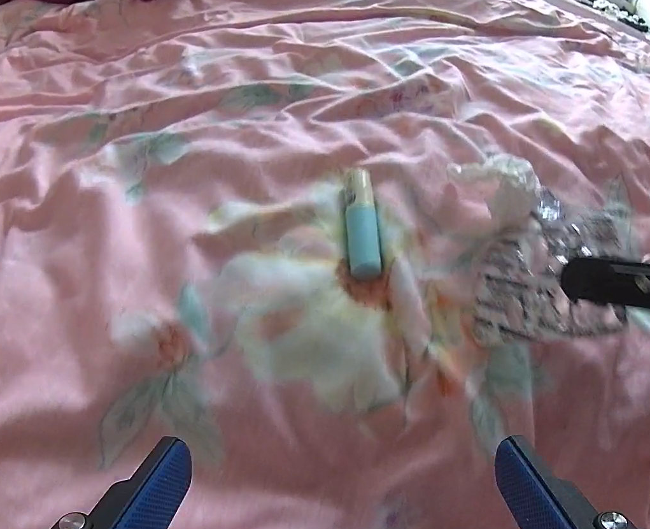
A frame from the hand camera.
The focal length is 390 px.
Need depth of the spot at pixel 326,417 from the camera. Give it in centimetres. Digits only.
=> 16.2
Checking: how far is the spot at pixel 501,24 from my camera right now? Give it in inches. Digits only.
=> 21.2
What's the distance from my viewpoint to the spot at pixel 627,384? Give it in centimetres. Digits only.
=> 15.3
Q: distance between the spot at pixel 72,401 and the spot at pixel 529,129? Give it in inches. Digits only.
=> 14.2
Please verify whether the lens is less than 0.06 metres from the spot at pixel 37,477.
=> Nope.
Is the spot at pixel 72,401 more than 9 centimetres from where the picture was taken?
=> Yep.
